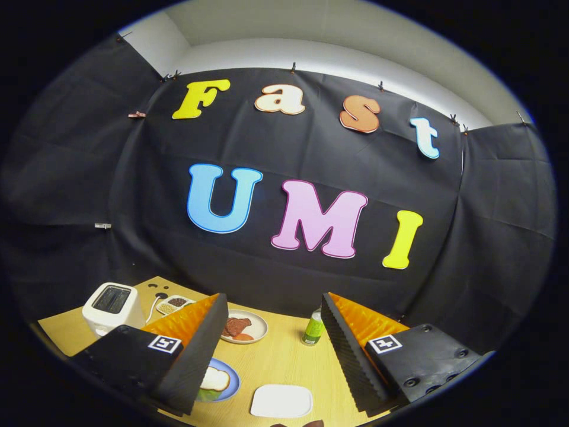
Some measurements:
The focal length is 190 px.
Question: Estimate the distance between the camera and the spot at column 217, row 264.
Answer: 79.0 cm from the camera.

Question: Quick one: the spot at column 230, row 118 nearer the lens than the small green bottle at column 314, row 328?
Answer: no

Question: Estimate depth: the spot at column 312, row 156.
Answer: It's 76.0 cm away.

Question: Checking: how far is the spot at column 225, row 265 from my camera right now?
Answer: 78.6 cm.

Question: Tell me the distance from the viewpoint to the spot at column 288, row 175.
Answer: 76.4 cm, roughly.

